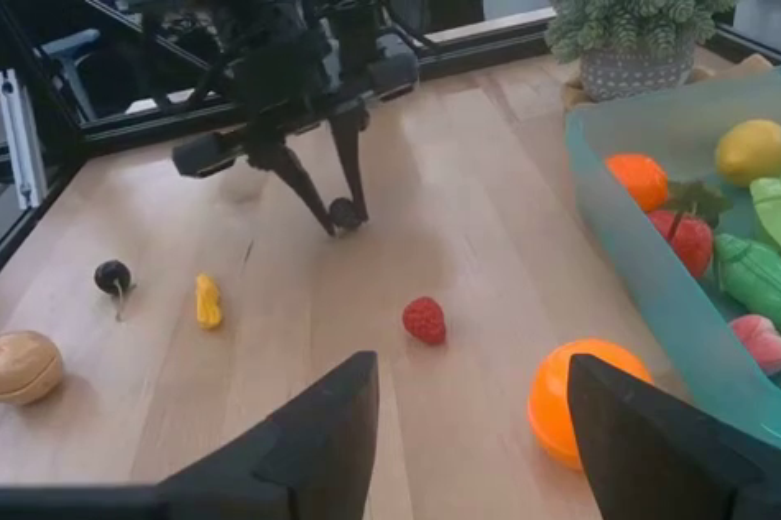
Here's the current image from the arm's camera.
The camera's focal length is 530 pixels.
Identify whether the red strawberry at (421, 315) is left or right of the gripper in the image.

left

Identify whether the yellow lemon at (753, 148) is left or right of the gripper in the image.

right

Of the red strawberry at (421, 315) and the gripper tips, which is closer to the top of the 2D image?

the red strawberry at (421, 315)

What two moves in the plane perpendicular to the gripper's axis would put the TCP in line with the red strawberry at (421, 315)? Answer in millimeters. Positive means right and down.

(-16, 64)

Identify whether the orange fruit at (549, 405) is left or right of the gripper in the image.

right

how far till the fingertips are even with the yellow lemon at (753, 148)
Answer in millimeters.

255

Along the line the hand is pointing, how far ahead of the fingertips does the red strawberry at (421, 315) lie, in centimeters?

18.4

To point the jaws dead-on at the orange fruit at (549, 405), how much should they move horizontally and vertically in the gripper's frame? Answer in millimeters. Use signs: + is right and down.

(41, 70)

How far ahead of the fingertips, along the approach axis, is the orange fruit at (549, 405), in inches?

3.9

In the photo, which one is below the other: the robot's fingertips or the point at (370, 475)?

the point at (370, 475)

